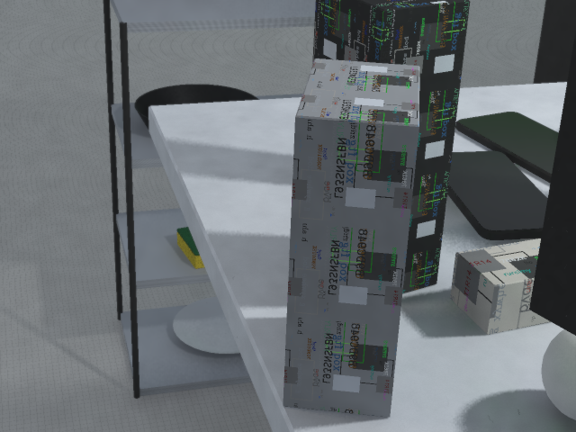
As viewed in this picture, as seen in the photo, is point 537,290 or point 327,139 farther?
point 327,139

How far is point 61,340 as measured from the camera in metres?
2.13

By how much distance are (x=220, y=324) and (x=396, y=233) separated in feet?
5.55

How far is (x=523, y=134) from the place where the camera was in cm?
93.8

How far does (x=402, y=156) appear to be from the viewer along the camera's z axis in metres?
0.48

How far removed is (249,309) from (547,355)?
0.20 m

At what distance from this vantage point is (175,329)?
2109 millimetres

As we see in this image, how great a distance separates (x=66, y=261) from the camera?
2.44 meters

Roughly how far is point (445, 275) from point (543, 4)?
460.7 centimetres

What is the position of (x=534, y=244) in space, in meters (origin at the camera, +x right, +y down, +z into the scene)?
(0.167, 0.019, 0.672)

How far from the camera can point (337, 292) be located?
523 millimetres

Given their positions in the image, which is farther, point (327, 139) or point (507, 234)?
point (507, 234)

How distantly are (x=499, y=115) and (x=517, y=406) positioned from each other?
47.0cm

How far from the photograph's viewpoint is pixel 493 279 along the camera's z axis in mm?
626

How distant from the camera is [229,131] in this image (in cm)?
93.9

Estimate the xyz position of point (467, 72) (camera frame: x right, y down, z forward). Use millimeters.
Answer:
(713, -570, 3942)

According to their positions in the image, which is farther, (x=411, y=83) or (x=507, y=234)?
(x=507, y=234)
